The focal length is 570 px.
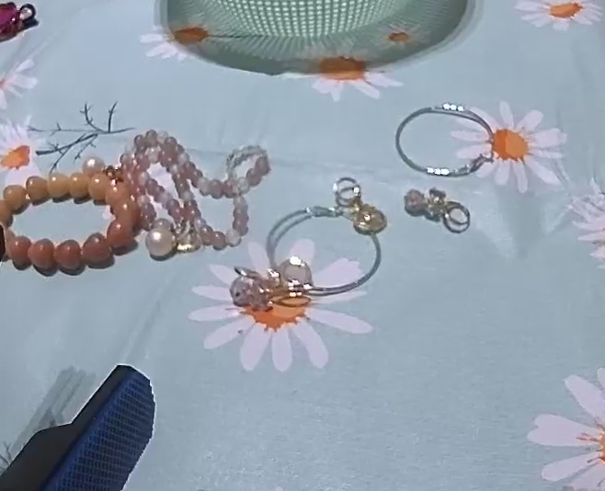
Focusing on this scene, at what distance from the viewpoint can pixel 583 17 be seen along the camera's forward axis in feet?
1.001

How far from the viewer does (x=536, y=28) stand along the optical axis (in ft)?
1.019

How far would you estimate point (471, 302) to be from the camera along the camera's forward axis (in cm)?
19.7

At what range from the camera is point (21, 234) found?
0.224m

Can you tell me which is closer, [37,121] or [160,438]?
[160,438]

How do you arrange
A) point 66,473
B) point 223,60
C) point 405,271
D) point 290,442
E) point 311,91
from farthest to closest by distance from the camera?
1. point 223,60
2. point 311,91
3. point 405,271
4. point 290,442
5. point 66,473

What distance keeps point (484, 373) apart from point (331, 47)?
21.7 cm

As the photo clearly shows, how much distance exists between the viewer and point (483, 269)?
0.682 ft

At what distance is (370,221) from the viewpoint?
0.754ft

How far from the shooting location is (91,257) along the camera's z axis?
22.2 cm

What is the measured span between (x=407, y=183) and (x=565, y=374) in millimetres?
108

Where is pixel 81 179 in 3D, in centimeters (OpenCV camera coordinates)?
(-10.5, -2.9, 25.2)

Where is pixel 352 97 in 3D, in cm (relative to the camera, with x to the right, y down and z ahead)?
(2.5, -7.4, 27.9)

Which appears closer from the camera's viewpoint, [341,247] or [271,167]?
[341,247]

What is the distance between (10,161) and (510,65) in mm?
278

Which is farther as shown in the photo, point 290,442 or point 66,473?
point 290,442

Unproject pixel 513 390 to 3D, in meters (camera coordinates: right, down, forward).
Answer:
(0.067, 0.048, 0.170)

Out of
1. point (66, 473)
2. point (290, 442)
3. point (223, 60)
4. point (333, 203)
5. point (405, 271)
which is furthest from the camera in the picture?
point (223, 60)

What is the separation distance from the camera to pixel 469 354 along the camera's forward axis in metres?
0.182

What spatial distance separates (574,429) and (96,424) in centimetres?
13.9

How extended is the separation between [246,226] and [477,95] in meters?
0.138

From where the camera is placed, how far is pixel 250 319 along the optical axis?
20.1 cm

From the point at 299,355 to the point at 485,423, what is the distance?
0.065m
